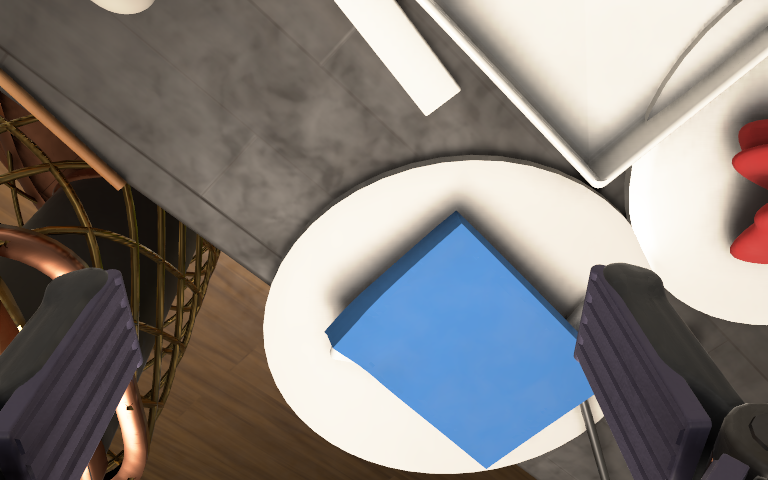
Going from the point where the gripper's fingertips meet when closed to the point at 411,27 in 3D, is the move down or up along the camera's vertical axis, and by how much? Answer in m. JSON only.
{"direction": "up", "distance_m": 0.196}

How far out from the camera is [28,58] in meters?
0.545

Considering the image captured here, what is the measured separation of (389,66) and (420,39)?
0.115 feet

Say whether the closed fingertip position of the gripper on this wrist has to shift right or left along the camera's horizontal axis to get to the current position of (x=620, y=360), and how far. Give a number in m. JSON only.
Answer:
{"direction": "right", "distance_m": 0.049}

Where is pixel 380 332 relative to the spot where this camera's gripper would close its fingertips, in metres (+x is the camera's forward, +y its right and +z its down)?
(0.490, 0.002, 0.077)

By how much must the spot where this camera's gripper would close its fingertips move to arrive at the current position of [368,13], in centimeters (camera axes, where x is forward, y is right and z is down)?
(39.0, -0.8, -20.6)

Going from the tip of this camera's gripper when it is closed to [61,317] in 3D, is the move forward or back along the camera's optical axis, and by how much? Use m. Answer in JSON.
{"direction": "back", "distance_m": 0.023}

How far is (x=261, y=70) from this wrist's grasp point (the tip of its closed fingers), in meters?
0.463

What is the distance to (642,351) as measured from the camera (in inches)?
4.21

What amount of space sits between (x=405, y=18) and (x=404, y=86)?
5.8 centimetres

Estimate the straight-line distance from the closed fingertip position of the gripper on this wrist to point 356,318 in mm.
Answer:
485

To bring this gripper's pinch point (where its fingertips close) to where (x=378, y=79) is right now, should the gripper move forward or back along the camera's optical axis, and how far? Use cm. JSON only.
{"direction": "forward", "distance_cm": 42.6}

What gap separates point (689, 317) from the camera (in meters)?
0.707

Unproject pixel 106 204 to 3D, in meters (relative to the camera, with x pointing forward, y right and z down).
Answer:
(1.051, -0.468, -0.060)

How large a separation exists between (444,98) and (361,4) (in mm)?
109

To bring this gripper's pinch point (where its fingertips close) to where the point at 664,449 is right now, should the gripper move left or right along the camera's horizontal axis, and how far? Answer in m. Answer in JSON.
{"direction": "right", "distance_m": 0.050}

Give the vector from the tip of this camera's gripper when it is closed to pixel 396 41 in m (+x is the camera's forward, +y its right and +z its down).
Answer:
(0.402, 0.016, -0.186)

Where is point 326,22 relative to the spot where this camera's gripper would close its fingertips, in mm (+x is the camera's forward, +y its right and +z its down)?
(400, -44, -202)

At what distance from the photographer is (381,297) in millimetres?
608

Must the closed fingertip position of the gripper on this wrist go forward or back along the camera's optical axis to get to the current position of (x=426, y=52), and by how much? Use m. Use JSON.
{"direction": "forward", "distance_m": 0.407}
